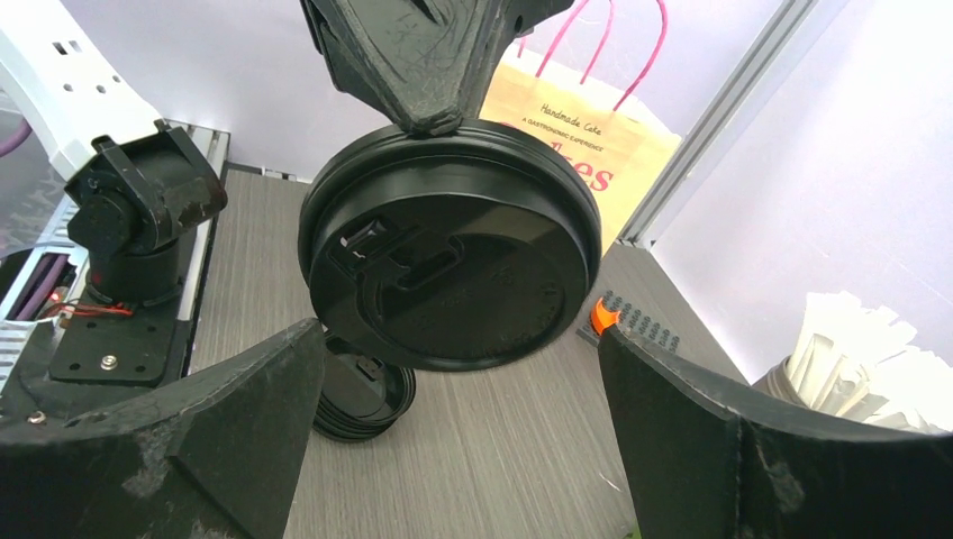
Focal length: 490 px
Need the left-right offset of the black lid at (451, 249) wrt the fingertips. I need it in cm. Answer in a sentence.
The sideways correction needed to align the end effector with the black lid at (451, 249) is 0.2 centimetres to the left.
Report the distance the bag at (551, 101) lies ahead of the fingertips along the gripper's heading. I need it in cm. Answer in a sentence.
The forward offset of the bag at (551, 101) from the gripper's fingertips along the approach axis is 29.7 centimetres.
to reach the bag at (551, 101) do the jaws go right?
yes
